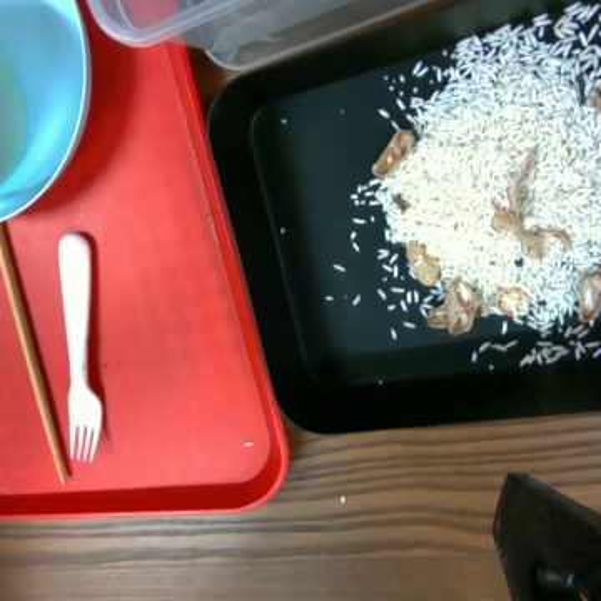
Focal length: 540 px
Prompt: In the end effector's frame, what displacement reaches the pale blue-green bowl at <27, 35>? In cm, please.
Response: 12.2 to the left, 8.1 up and 27.3 forward

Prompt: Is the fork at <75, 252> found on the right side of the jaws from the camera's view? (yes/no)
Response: no

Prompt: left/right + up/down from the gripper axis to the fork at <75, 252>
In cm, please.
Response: 10.3 to the left and 4.5 down

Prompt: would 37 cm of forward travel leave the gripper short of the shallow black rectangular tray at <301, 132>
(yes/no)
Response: no

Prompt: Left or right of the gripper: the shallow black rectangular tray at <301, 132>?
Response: right

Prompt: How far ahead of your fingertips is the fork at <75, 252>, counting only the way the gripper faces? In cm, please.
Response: 25.3

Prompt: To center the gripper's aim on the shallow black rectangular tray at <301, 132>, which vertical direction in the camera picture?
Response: up

